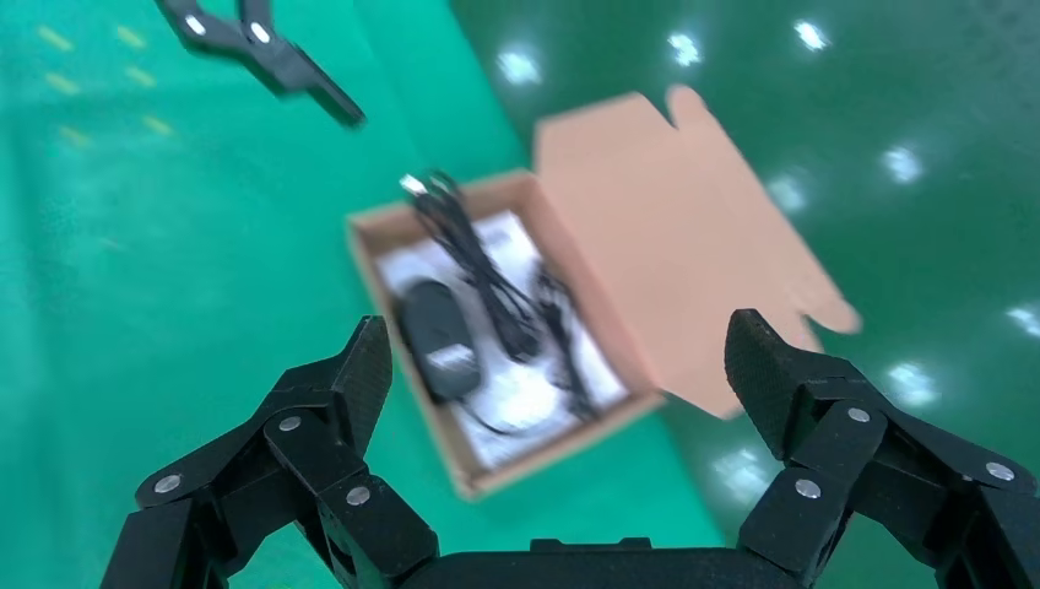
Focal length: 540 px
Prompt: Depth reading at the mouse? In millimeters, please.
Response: 456 millimetres

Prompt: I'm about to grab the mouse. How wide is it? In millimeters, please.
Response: 52 millimetres

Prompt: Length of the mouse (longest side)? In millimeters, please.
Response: 108 millimetres

